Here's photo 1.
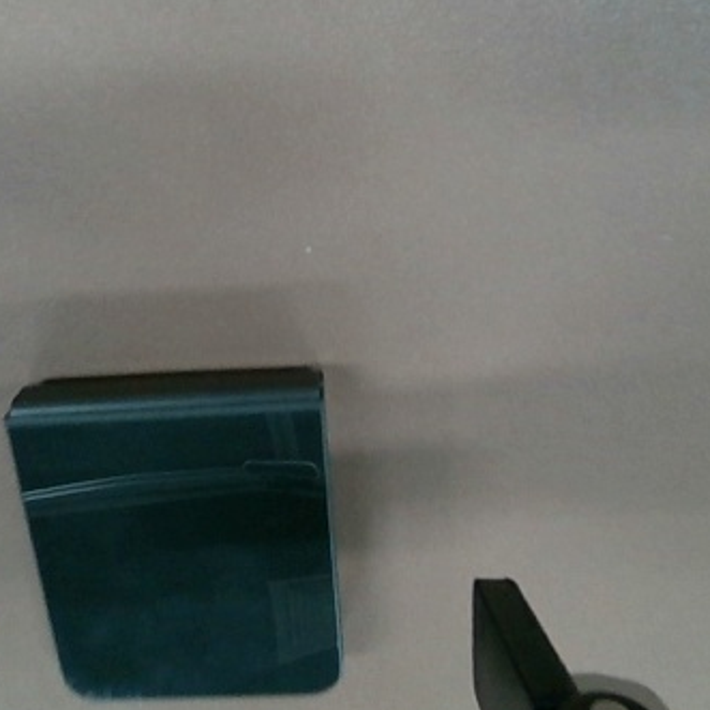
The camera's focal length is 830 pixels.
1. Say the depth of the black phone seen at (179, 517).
18.5 cm
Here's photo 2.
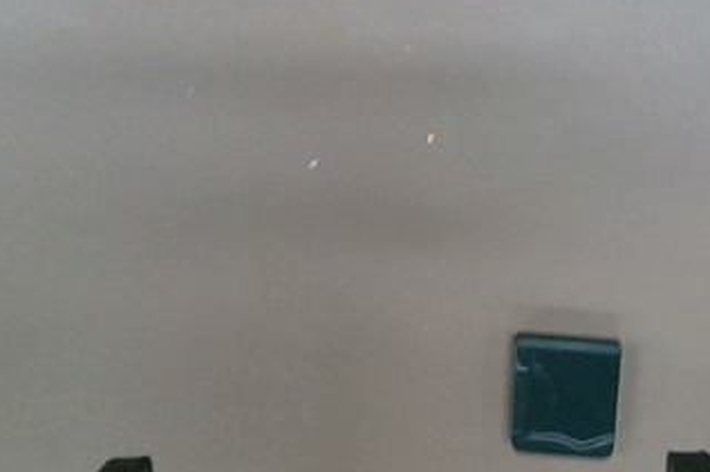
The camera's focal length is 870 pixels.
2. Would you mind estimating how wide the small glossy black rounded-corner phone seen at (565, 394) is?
7.5 cm
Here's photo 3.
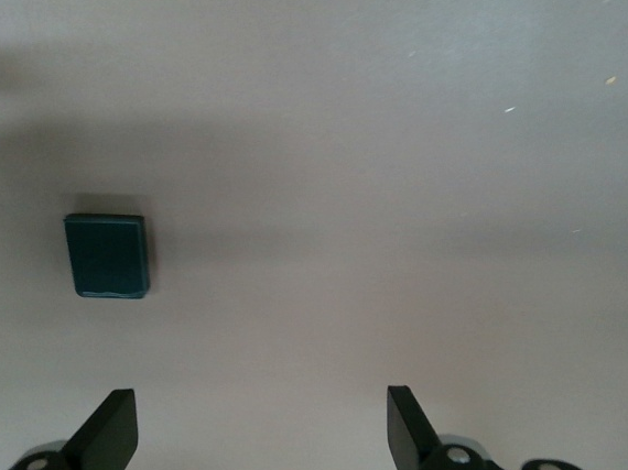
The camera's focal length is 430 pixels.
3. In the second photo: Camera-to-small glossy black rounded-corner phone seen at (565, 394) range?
59.4 cm
